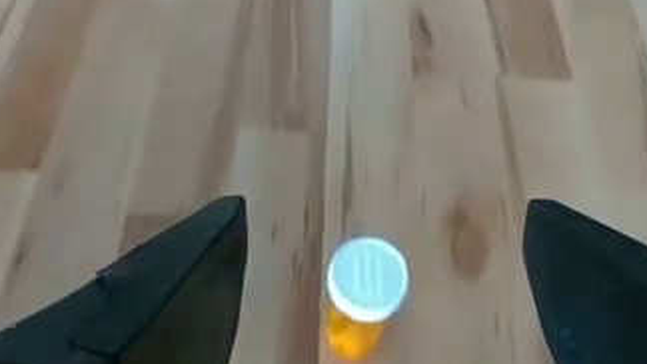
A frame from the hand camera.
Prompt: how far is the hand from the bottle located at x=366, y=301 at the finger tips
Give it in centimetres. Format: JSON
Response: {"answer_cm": 11.0}

